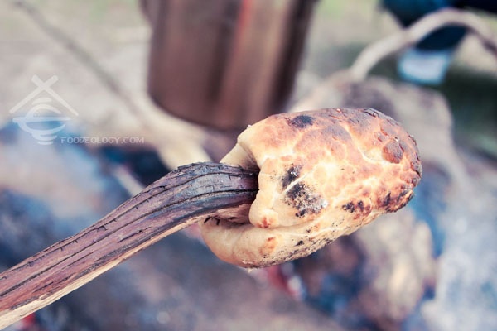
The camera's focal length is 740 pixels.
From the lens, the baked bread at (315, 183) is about 30.2 centimetres away.
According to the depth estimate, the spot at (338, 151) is 30.7 centimetres from the camera.
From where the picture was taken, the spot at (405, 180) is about 31.9 centimetres away.
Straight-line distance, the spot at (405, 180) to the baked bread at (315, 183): 4.4 centimetres.
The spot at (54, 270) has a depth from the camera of 27.9 centimetres.
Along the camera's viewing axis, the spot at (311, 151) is 30.4 centimetres out.
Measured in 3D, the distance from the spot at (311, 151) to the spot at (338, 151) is 1.2 centimetres.
